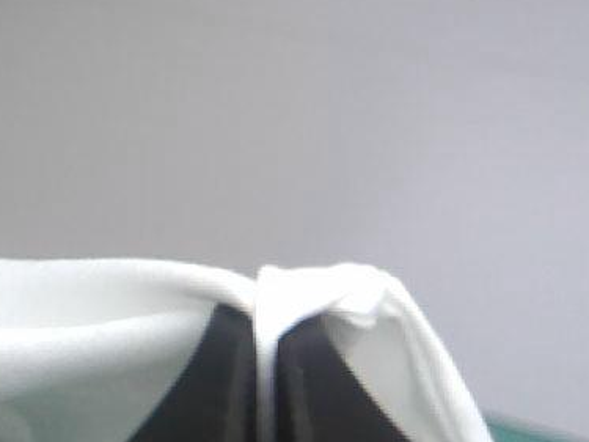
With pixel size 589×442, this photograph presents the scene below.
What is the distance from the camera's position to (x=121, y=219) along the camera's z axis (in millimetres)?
615

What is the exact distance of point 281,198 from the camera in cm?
62.7

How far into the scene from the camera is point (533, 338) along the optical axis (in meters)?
0.53

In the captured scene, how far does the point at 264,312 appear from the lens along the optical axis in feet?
0.37

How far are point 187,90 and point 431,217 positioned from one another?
27.2 centimetres

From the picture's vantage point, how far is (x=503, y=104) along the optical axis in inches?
27.93

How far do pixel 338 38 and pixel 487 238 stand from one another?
0.991 feet

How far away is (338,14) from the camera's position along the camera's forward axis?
83.1cm

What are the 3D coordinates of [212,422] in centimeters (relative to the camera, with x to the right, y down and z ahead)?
(-0.9, 2.1, 8.5)

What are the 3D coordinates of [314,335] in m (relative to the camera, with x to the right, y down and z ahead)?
(0.003, 0.015, 0.107)

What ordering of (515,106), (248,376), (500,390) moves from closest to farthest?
(248,376), (500,390), (515,106)

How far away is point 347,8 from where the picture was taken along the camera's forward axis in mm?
839

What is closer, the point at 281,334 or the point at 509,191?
the point at 281,334

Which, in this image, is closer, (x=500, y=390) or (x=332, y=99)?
(x=500, y=390)

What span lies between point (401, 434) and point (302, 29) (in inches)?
29.94

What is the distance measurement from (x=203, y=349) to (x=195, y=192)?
53.8cm

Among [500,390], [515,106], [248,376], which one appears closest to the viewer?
[248,376]

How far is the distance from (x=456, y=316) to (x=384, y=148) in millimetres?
182

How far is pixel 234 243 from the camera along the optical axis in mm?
594

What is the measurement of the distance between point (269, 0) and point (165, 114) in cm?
22.8

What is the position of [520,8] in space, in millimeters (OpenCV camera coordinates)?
(242, -228, 833)

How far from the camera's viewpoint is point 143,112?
2.336ft

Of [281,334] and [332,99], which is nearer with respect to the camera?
[281,334]
